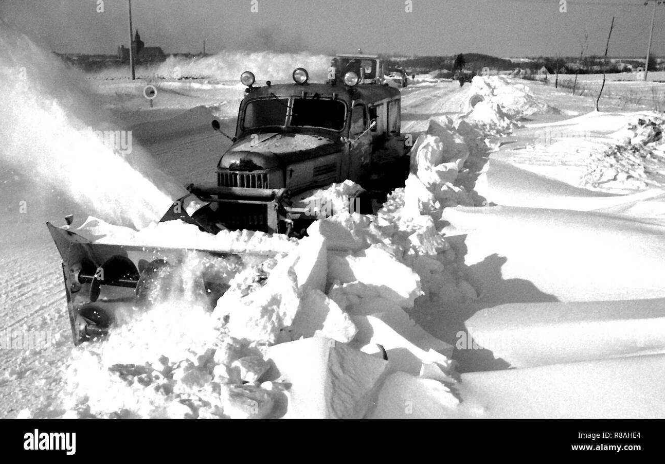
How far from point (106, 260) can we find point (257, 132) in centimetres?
302

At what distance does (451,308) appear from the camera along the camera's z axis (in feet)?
17.3

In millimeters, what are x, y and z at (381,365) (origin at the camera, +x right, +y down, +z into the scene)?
(299, 815, 3592)

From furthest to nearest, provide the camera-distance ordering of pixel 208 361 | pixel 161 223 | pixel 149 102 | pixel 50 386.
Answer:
1. pixel 149 102
2. pixel 161 223
3. pixel 50 386
4. pixel 208 361

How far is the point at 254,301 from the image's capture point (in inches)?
164

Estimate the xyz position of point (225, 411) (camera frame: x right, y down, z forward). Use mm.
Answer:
(-577, 967, 3174)

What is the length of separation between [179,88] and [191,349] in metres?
33.0

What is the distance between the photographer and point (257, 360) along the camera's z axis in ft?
11.9

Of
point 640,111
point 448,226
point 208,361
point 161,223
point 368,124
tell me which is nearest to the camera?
point 208,361

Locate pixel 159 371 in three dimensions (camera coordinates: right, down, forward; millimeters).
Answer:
(-1060, 854, 3598)

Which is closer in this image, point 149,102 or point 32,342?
point 32,342

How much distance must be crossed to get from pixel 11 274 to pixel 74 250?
1703 millimetres

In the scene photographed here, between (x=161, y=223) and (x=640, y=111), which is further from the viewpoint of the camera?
(x=640, y=111)

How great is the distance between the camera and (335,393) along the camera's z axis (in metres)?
3.31

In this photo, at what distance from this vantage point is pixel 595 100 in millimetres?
25080

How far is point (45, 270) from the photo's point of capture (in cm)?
684

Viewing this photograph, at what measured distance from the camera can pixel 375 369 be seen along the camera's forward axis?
3555 mm

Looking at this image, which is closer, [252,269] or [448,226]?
[252,269]

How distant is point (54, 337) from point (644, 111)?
18619 millimetres

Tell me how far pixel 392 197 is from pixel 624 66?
61.5 m

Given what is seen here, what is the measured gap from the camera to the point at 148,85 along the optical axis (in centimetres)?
2765

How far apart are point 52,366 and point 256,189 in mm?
2825
